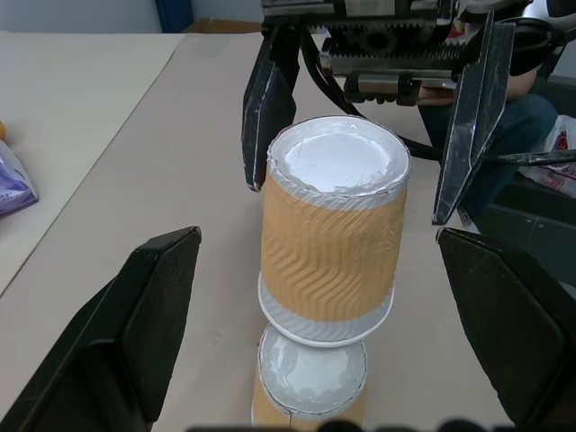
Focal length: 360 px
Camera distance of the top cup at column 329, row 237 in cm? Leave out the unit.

11.1

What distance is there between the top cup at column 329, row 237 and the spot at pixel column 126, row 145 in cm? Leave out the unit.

38.9

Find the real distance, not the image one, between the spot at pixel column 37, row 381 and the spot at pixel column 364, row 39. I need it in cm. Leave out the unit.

15.5

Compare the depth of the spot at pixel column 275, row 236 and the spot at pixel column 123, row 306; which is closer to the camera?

spot at pixel column 123, row 306

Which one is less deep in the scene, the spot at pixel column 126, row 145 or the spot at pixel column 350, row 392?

spot at pixel column 350, row 392

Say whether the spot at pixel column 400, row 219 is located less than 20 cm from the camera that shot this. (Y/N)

Y

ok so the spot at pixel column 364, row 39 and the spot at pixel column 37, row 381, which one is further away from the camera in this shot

spot at pixel column 364, row 39

